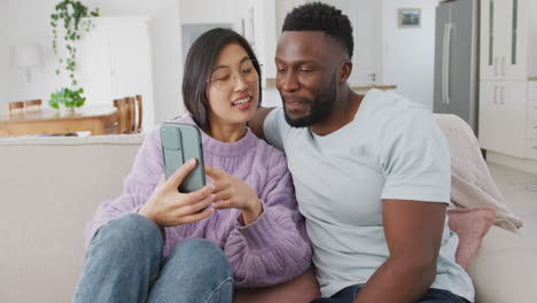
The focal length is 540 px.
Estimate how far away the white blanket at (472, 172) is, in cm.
160.4
